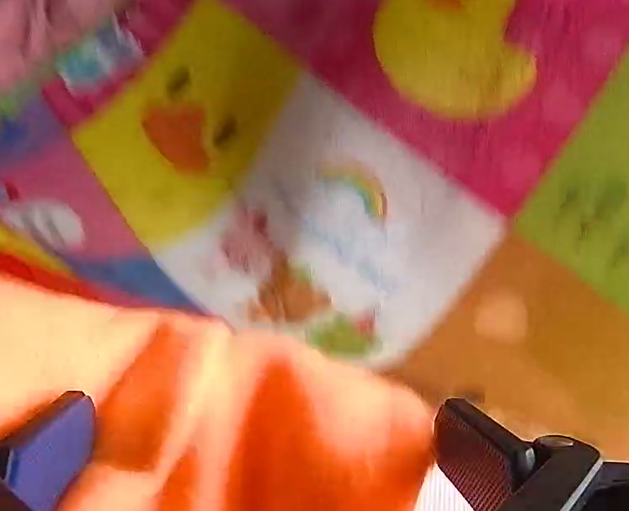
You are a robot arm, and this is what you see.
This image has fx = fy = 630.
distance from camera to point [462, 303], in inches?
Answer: 16.0 in
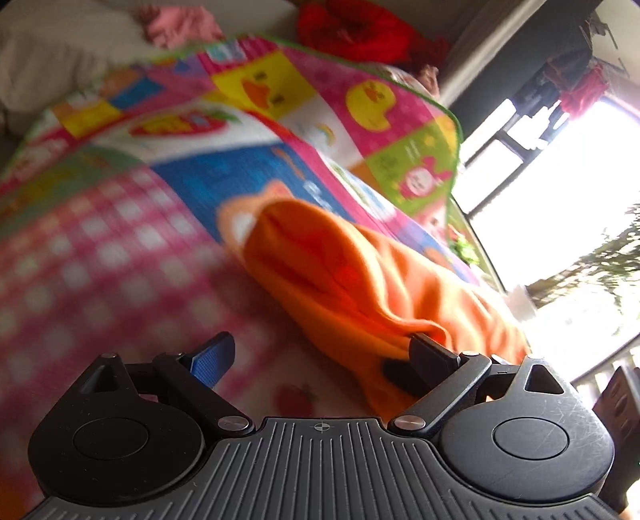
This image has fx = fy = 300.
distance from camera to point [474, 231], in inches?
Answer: 103.6 in
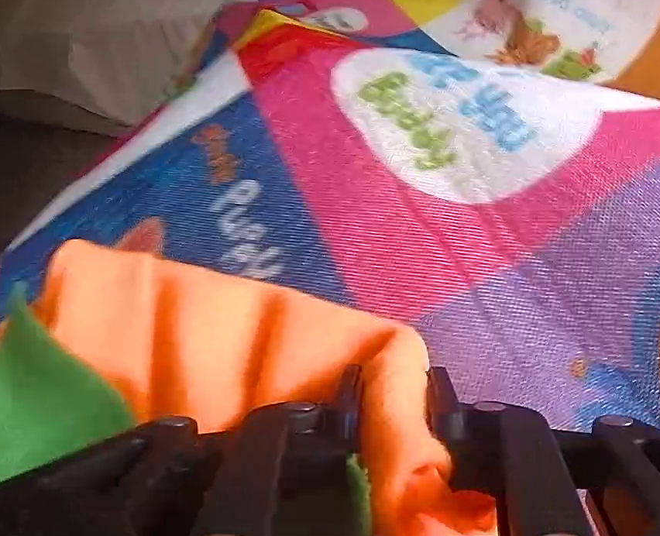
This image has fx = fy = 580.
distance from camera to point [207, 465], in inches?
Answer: 3.4 in
